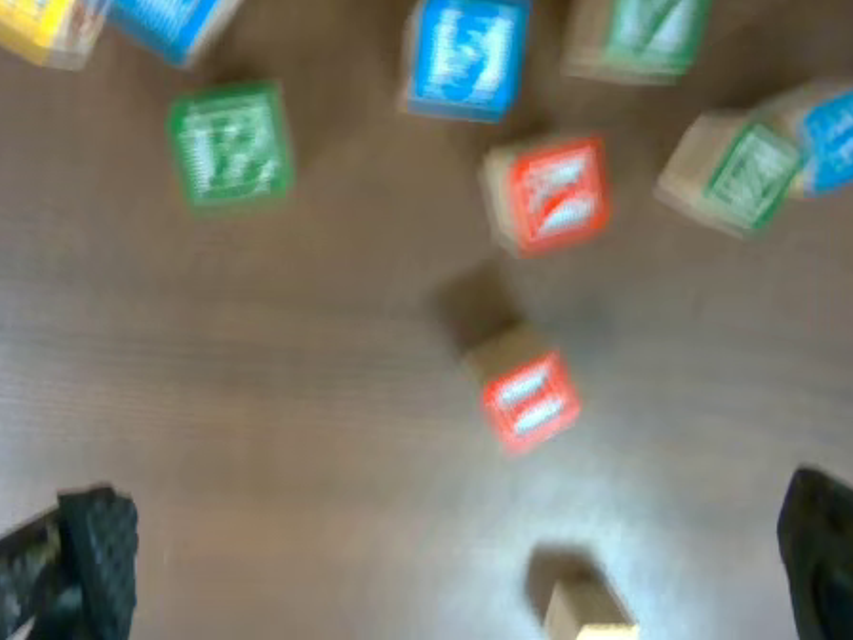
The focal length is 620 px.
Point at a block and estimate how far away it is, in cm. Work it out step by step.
Pixel: (545, 174)
Opposite edges: (538, 141), (560, 246)
Size in the image = sqrt((560 - 538)^2 + (246 - 141)^2) = 107 px
Physical size ≈ 3.5 cm
Distance from the camera = focal length * physical size / size in the image = 620 * 3.5 / 107 = 20.3 cm
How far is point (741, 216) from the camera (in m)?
0.218
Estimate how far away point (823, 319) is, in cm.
27.6
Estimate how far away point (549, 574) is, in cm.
29.4
